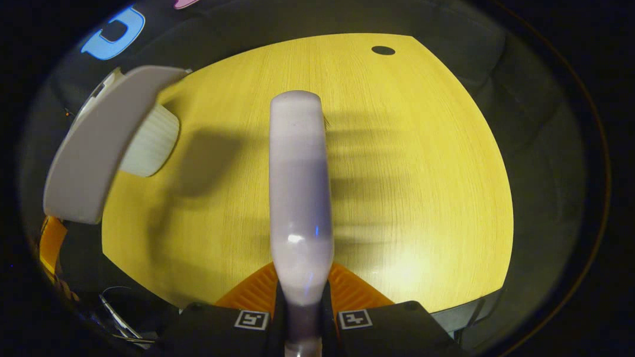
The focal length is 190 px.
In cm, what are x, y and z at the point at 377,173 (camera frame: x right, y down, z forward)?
(6.9, -0.7, 21.1)

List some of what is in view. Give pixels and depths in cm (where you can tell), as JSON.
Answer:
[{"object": "bin", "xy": [152, 141]}, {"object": "desktop", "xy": [421, 177]}, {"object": "dustpan", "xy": [96, 147]}, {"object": "small broom", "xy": [300, 189], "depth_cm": 10.1}]

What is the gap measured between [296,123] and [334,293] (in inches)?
4.62

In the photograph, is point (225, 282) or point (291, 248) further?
point (225, 282)

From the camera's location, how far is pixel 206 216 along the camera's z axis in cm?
23.3

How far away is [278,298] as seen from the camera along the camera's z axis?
0.083 meters

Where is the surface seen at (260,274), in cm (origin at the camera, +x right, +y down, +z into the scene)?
(-3.6, 7.2, 10.6)

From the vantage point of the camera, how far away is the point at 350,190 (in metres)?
0.209

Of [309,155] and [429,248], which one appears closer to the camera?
[309,155]

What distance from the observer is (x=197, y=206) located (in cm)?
23.9

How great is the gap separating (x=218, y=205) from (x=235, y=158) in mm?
79

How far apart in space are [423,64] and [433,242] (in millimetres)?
319

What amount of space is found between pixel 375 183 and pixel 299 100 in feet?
0.446

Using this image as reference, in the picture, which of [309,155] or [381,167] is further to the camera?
[381,167]

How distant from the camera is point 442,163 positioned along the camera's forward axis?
0.637ft

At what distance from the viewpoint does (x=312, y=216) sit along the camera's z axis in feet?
0.322

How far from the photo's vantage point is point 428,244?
6.85 inches

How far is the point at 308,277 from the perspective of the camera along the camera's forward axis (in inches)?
3.58
